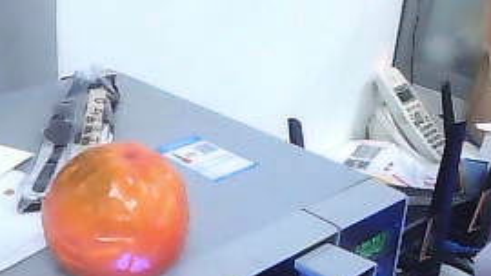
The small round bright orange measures 7.8 centimeters across.
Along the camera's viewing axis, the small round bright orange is 40.4 centimeters out.
